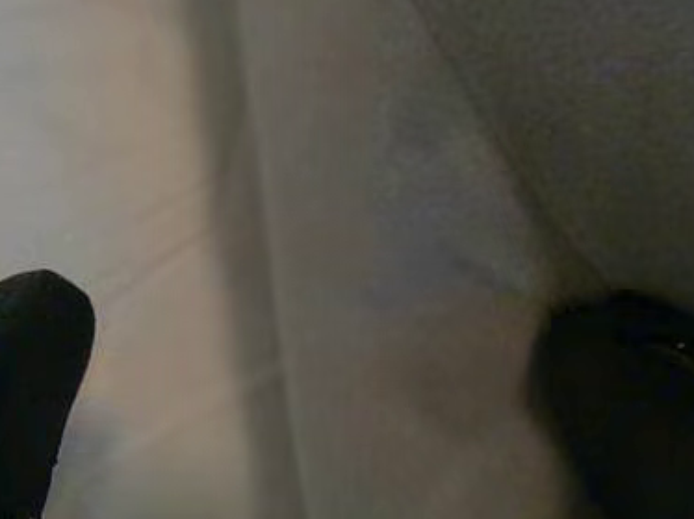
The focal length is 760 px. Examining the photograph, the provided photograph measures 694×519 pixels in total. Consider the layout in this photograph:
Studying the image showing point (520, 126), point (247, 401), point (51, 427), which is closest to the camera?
point (51, 427)

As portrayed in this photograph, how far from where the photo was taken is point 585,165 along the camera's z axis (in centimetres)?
9.7

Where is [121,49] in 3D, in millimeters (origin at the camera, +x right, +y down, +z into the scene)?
(-70, -65, 230)

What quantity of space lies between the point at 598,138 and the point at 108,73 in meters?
0.17

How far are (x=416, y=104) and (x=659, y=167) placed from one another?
38mm

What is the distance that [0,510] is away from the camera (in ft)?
0.22

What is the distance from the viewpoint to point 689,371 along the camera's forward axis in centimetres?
7.9

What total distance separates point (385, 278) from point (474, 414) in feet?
0.08

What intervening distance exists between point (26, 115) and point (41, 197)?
0.092 ft

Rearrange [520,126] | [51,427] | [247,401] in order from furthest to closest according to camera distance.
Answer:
[247,401], [520,126], [51,427]

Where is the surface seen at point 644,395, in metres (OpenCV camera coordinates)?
(0.030, 0.014, 0.083)

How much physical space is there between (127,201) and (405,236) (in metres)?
0.12

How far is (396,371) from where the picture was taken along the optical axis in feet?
0.39

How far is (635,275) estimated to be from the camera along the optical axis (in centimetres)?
9.6

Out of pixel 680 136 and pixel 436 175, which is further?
pixel 436 175

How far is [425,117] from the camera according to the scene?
4.57 inches

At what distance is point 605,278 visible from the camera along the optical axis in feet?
0.33

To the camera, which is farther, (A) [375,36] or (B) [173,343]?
(B) [173,343]

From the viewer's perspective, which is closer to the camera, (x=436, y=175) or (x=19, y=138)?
(x=436, y=175)

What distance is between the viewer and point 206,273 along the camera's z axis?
20.5 cm

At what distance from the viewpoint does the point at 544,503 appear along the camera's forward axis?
9.9 centimetres

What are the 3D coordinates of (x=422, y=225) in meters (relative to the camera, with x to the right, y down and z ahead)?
(0.011, -0.005, 0.116)

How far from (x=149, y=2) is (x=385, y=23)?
143 millimetres
